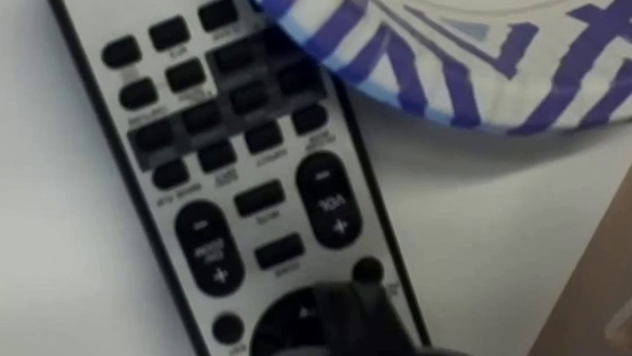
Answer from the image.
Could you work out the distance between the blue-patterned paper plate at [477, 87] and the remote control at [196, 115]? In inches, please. 2.2 inches
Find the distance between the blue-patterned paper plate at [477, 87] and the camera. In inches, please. 6.6 inches
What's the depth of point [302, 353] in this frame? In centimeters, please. 15.5 centimeters
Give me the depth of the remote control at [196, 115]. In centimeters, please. 16.7 centimeters
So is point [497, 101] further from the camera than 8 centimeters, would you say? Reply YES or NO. YES
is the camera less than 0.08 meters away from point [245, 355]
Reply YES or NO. NO
